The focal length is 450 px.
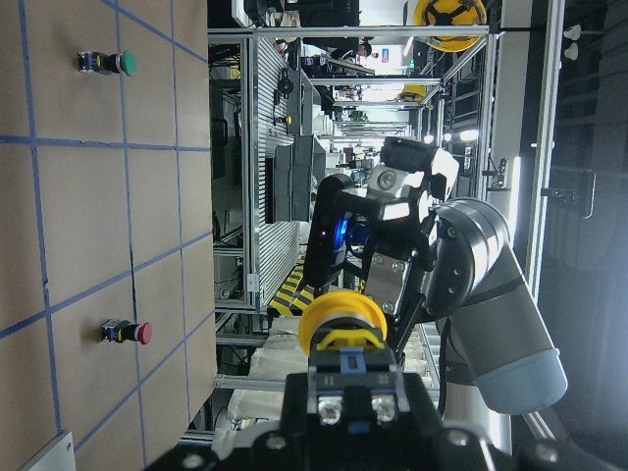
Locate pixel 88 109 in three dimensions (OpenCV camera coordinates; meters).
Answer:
(-0.365, -0.205, 0.729)

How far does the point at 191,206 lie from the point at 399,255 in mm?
1013

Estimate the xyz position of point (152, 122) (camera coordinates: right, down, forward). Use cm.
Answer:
(-34.3, -24.1, 95.0)

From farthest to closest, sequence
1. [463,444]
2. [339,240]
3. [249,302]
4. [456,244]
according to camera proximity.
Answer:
[249,302] > [339,240] > [456,244] > [463,444]

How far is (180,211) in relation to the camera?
110.9 cm

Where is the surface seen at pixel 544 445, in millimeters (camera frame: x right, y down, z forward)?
(50, 46, 100)

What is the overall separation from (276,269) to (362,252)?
2103mm

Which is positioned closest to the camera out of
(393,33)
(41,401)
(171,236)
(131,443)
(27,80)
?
(27,80)

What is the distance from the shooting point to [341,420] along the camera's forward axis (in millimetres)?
123

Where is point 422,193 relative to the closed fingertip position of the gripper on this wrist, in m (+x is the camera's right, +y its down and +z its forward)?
(0.037, -0.078, 0.054)

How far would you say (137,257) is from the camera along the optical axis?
90.9 cm

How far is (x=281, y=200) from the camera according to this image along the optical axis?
217.2cm

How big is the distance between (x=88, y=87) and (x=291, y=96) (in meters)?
1.825

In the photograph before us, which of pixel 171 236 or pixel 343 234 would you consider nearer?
pixel 343 234

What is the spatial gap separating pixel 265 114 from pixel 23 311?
1548 millimetres

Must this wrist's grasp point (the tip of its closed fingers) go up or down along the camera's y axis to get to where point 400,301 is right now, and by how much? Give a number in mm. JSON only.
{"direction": "up", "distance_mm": 23}

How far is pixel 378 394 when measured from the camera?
0.133 meters

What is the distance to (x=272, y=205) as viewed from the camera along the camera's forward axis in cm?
216.8

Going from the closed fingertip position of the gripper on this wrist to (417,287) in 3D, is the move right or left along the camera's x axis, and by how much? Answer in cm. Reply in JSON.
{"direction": "right", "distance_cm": 4.3}

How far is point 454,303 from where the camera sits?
10.95 inches

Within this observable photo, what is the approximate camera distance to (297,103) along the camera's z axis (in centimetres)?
247.5

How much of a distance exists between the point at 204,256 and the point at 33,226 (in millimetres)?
686

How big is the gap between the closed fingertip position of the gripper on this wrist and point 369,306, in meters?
0.047

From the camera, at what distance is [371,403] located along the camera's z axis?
133 mm

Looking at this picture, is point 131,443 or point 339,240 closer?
point 339,240

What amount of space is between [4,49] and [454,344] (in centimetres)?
62.4

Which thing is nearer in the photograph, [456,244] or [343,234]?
[456,244]
